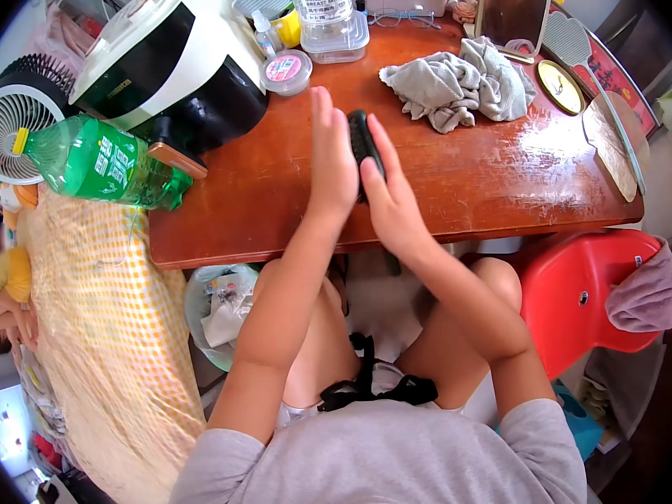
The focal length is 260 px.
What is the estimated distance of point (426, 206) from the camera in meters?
0.348

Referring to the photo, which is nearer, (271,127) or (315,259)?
(315,259)

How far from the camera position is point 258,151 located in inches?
14.87

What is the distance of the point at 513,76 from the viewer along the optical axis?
27.2 cm

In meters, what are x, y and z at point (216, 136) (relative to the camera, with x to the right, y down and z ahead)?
(-0.203, -0.197, 0.373)

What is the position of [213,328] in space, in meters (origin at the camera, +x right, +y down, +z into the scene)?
(-0.313, 0.196, 0.587)

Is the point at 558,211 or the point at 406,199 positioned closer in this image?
the point at 406,199

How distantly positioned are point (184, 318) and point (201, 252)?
0.294m

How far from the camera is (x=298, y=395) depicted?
0.419m

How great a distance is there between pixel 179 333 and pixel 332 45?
0.674 metres

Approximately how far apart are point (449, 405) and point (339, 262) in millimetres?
487

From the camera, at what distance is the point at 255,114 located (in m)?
0.372

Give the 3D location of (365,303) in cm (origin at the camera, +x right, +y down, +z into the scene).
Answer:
(9.0, 15.6, 77.3)

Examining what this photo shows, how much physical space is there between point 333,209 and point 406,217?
7.1cm

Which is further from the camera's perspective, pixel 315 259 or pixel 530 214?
pixel 530 214

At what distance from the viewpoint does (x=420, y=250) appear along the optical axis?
24.9 cm

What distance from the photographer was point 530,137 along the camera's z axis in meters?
0.323

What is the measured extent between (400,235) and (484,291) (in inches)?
4.75

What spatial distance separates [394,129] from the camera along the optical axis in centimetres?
35.3

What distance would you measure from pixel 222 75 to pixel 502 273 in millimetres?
486

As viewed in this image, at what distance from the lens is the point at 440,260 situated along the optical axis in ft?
0.823
